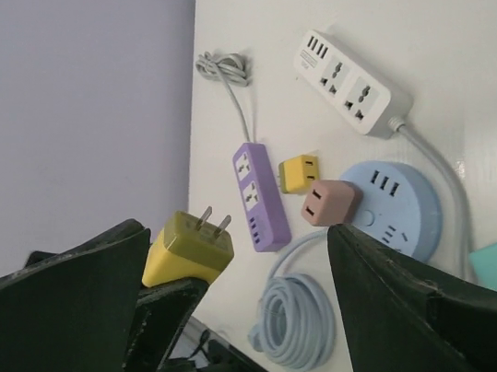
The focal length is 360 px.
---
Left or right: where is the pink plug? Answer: Right.
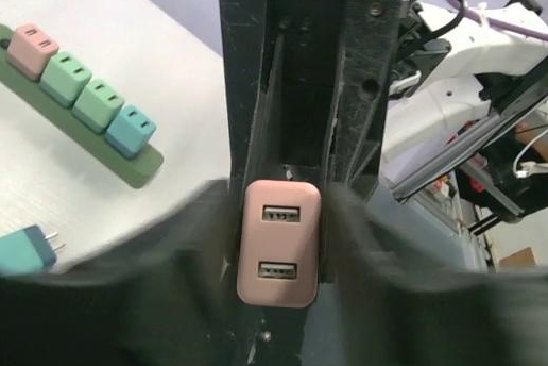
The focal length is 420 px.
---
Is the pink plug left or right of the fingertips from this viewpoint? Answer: Left.
